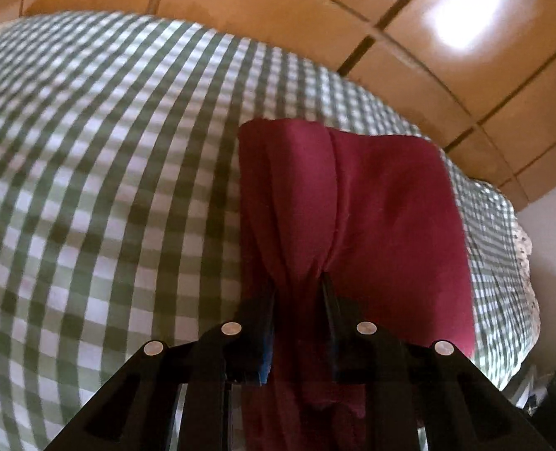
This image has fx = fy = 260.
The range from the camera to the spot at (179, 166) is 20 cm.
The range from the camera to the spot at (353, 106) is 38 cm.
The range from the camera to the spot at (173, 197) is 18 cm.
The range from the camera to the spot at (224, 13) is 33 cm.
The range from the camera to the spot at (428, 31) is 32 cm.
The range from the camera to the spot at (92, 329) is 11 cm.
